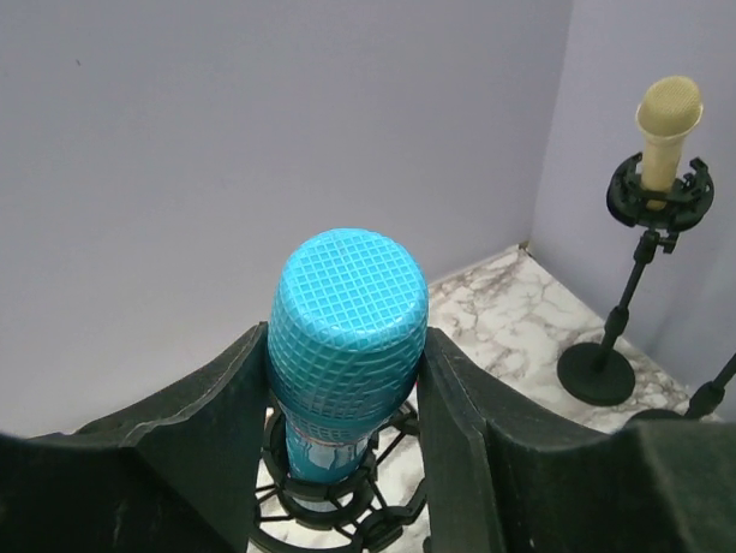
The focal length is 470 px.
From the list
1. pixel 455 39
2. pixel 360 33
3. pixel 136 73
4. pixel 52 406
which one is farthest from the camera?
pixel 52 406

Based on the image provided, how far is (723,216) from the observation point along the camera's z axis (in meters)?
0.585

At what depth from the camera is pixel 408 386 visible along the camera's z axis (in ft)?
0.425

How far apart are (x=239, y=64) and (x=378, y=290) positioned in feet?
1.589

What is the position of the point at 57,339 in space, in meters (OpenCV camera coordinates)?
(-0.413, 0.084, 0.619)

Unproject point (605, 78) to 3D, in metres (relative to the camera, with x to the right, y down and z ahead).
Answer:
(0.339, -0.282, 0.665)

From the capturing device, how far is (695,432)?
33mm

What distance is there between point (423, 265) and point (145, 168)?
490 millimetres

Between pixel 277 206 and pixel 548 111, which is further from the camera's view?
pixel 548 111

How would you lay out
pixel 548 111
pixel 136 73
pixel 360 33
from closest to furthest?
pixel 136 73 < pixel 360 33 < pixel 548 111

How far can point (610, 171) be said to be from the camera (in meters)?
0.717

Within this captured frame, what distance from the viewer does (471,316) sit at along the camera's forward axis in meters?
0.821

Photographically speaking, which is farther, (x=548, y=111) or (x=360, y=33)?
(x=548, y=111)

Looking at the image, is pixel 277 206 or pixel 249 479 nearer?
pixel 249 479

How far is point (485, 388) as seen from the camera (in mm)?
93

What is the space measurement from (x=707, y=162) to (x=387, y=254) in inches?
24.95

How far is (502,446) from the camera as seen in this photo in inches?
2.23

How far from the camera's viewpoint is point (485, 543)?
0.067 m

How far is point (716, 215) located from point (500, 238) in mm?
372

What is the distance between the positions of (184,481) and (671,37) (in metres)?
0.711

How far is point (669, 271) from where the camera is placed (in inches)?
26.99

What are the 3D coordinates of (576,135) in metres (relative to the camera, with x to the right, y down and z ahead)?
(0.335, -0.226, 0.749)

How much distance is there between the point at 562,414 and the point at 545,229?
37.4 cm
